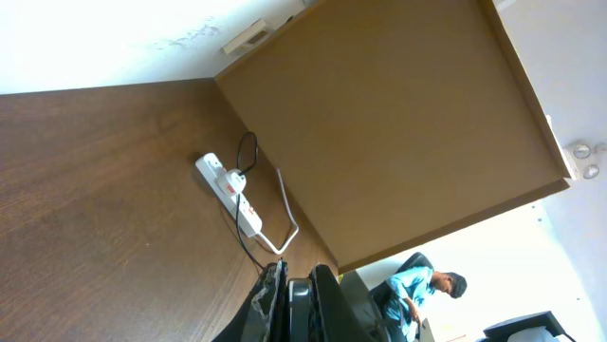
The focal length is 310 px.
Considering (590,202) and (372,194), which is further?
(590,202)

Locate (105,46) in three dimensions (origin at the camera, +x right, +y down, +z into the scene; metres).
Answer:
(-0.263, -0.167, 0.405)

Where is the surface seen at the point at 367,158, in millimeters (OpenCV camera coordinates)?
(207, -44, 1008)

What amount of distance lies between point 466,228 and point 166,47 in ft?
3.254

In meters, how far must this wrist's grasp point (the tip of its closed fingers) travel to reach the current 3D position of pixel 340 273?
1.103

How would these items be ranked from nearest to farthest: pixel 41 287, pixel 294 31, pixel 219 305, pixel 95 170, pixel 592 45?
pixel 41 287, pixel 95 170, pixel 219 305, pixel 294 31, pixel 592 45

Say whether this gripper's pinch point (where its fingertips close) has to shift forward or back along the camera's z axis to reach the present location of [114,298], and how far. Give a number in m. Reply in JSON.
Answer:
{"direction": "forward", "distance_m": 0.262}

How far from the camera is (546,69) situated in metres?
2.272

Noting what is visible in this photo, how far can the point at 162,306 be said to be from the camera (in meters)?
0.409

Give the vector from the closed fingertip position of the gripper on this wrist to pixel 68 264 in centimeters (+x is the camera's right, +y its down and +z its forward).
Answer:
(-25.6, 6.7, 23.7)

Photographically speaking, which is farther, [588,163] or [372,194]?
[588,163]

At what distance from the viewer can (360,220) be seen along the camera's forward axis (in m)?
1.087

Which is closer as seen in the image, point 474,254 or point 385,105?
point 385,105

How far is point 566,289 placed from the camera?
9.152 feet

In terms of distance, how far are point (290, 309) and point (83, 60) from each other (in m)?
0.473

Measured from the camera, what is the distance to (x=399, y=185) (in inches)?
40.20

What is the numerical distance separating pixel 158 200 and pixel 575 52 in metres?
2.933

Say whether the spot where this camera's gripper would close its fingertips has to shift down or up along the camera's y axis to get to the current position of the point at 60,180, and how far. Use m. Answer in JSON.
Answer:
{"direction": "up", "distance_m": 0.022}

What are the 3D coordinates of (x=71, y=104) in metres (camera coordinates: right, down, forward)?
(-0.338, -0.098, 0.444)

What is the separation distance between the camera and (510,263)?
9.181ft

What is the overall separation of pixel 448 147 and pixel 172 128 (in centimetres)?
79.0

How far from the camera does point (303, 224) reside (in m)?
1.037

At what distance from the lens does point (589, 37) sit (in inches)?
85.54

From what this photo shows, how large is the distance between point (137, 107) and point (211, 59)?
0.912 feet

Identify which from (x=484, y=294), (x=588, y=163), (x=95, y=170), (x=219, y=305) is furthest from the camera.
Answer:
(x=484, y=294)

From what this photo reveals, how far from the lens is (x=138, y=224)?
441mm

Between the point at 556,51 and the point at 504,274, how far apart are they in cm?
192.2
